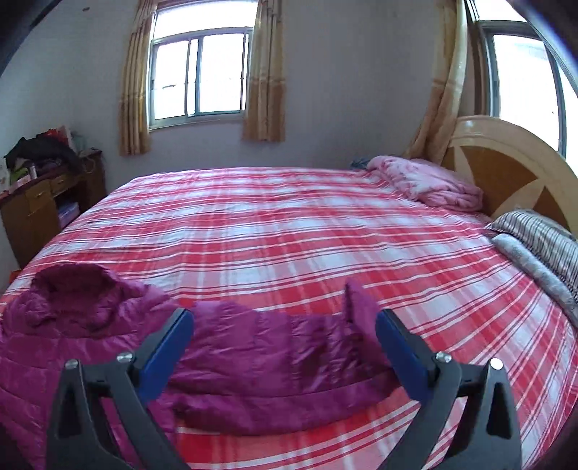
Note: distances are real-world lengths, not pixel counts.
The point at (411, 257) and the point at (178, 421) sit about 51 cm from each other.
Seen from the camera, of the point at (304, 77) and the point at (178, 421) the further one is the point at (304, 77).
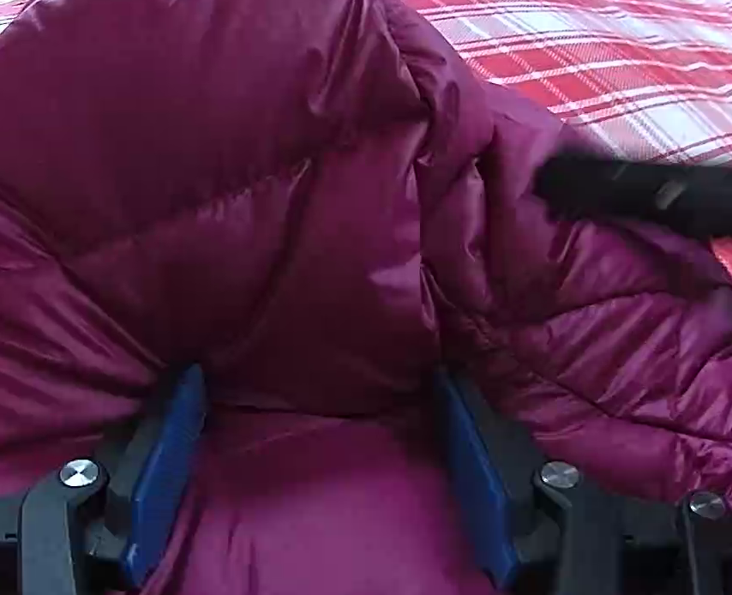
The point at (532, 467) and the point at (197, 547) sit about 7 cm from each other.
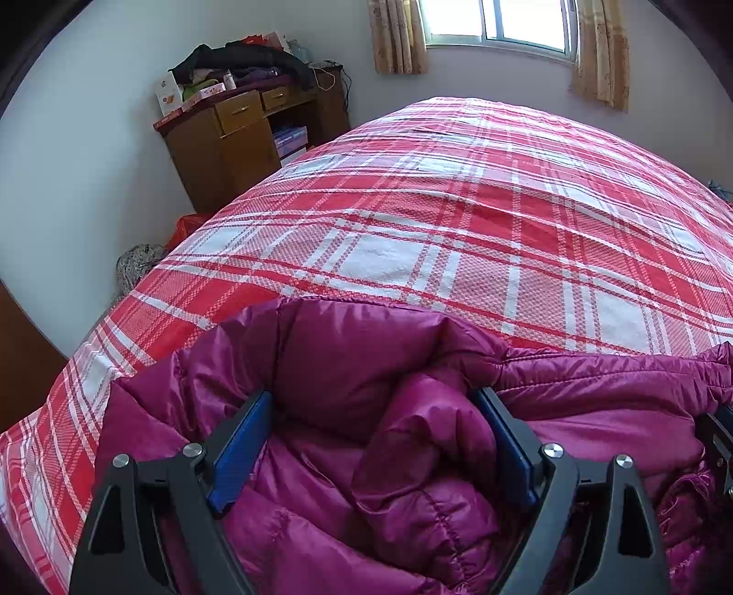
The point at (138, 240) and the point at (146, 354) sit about 162 cm from each other.
